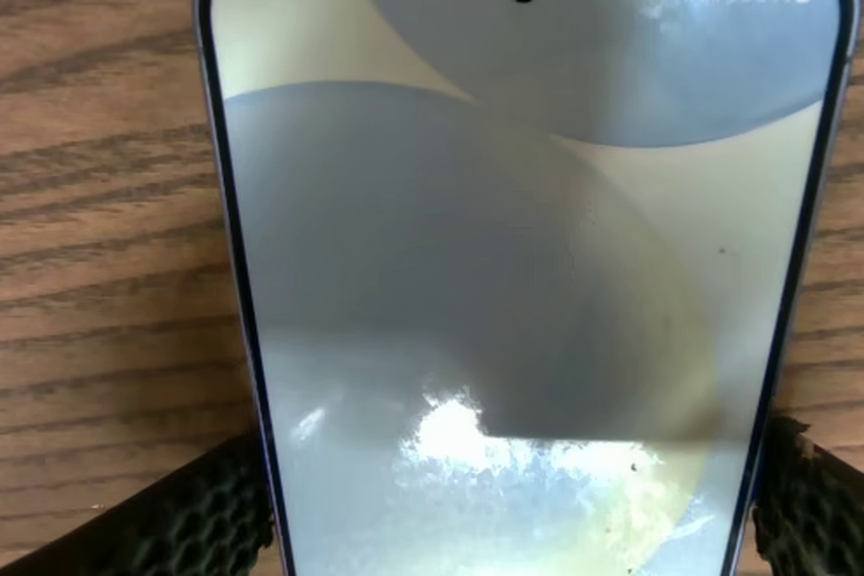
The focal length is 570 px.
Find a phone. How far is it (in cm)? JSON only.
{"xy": [524, 126], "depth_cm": 6.6}
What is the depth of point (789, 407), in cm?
9.2
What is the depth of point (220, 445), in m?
0.086
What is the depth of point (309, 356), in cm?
7.8
